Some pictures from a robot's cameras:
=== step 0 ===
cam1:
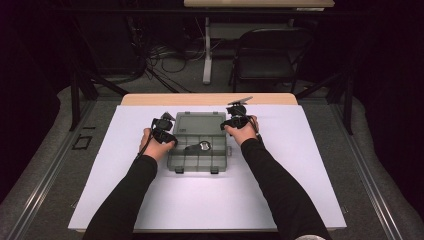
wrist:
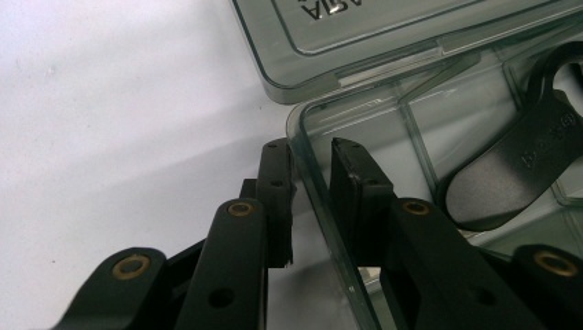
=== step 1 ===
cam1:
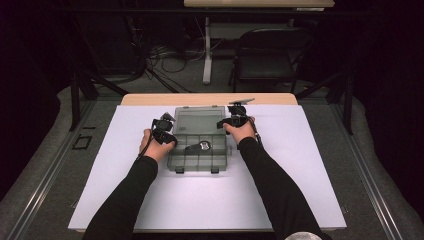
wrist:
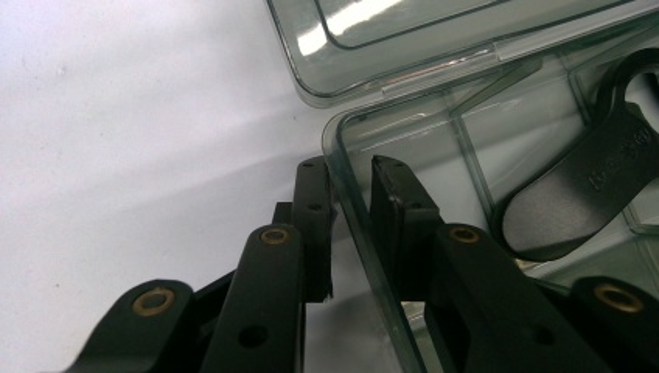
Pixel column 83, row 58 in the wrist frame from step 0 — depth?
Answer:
It's roughly 10.6 cm from the lens.
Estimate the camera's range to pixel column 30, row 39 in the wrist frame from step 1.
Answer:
Estimated at 10.6 cm.
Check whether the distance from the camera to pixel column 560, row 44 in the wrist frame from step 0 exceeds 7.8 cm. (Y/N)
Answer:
Y
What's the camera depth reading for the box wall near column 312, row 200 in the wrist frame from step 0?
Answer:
Roughly 9.7 cm.
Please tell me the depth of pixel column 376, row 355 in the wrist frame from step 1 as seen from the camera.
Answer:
About 10.8 cm.
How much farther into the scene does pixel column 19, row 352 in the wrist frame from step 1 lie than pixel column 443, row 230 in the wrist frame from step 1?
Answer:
My estimate is 2.6 cm.
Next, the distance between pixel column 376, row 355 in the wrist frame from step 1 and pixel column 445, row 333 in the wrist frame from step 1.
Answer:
Best guess: 5.0 cm.
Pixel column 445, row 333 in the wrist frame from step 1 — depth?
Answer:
About 6.6 cm from the camera.
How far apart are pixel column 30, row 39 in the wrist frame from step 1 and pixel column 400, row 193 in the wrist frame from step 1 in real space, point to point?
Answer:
Best guess: 12.4 cm.
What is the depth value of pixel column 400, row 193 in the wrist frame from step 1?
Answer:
It's 7.8 cm away.
